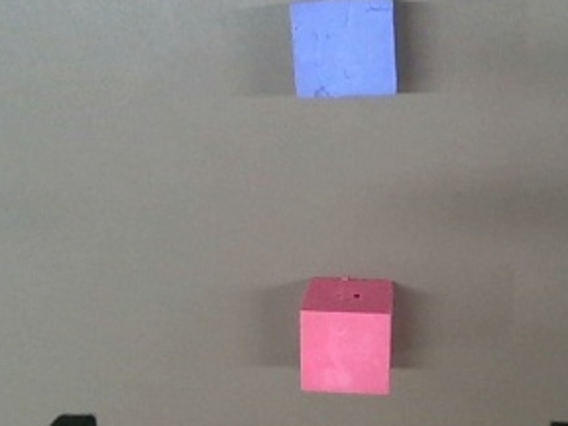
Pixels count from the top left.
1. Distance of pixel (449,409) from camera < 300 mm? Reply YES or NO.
NO.
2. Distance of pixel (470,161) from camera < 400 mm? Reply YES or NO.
NO.
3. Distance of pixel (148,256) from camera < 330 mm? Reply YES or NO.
NO.
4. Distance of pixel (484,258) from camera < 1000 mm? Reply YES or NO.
YES.
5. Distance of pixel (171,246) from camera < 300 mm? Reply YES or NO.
NO.
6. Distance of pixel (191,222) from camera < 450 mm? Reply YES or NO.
NO.
